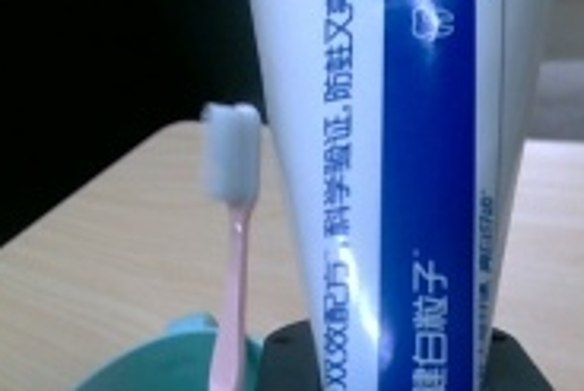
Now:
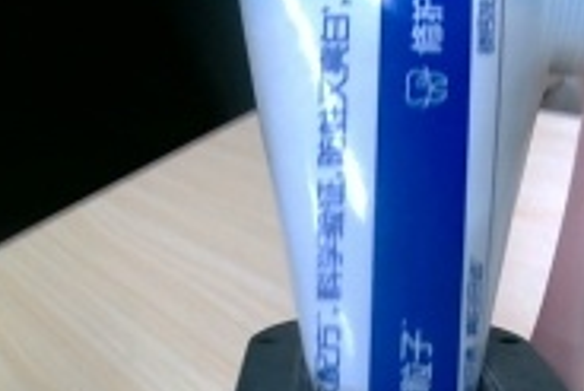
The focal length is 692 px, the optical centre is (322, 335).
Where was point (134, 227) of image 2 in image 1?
[25, 279]
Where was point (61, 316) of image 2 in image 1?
out of view
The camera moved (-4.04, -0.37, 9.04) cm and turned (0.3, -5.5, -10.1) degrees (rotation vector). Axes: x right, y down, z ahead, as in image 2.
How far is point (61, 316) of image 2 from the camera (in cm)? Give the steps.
In image 1: out of view, so can't triangulate
Estimated depth ≈ 36.7 cm
